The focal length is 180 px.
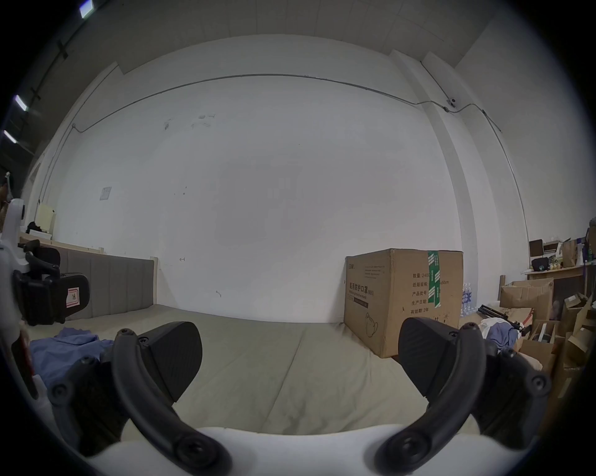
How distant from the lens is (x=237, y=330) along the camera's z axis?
889mm

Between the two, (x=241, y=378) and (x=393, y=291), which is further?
(x=393, y=291)

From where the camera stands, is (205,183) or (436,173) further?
(436,173)

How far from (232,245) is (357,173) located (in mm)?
1173

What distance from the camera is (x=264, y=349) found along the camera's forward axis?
2.256ft

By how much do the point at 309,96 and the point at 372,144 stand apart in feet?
3.01

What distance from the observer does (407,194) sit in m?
1.41

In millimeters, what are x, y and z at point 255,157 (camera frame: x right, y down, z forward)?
(-356, -688, 1370)

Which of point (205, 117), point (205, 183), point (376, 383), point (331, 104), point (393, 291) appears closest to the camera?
point (376, 383)

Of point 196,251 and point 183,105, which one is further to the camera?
point 183,105

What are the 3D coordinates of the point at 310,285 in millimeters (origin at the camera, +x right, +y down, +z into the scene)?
(92, 337, 1226)

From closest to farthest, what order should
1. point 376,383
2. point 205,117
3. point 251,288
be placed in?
point 376,383
point 251,288
point 205,117

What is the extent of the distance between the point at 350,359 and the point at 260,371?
0.38 metres

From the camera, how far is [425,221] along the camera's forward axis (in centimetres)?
138.0

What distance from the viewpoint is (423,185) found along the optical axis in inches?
56.91

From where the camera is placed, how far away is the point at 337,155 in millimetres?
1418

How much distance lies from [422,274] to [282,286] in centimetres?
88.8

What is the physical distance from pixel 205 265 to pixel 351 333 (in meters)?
1.11

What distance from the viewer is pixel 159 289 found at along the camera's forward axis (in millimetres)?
1120

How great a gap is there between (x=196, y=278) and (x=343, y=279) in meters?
1.10

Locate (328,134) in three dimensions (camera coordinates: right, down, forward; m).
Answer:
(0.293, -0.981, 1.458)

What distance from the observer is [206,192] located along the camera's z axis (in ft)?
4.22

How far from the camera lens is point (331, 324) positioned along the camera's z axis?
3.682ft
